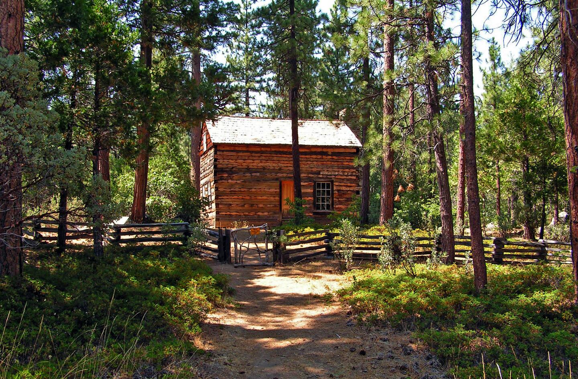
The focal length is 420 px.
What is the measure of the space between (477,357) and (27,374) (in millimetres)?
5206

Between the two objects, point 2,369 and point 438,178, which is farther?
point 438,178

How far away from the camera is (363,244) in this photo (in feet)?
43.0

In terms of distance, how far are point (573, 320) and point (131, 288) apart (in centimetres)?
732

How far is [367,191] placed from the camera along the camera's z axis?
67.9ft

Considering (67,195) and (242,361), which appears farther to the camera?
(67,195)

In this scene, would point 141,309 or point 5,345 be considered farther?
point 141,309

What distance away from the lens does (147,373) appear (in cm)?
487

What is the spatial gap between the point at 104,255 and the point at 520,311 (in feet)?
30.3

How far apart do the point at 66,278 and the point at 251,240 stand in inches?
483

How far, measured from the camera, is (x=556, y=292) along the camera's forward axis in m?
7.44

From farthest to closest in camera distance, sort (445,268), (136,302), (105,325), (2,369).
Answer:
(445,268), (136,302), (105,325), (2,369)

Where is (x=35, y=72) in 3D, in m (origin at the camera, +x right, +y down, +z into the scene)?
(-3.83, -1.77, 6.34)

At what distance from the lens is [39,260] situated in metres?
9.38

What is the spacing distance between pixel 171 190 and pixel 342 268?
12.6m

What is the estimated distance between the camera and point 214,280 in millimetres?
9414

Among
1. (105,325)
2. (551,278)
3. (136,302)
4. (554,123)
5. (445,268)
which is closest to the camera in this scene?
(105,325)

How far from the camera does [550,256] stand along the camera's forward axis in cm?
1287

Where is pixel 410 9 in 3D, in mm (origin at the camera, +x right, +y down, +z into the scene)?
(2944, -4365, 10141)

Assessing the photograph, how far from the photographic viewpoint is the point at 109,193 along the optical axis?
7773mm

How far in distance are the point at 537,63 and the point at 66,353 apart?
9.32 m

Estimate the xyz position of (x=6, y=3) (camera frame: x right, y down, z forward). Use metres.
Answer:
(-4.69, -3.09, 6.96)

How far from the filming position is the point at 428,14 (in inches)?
410
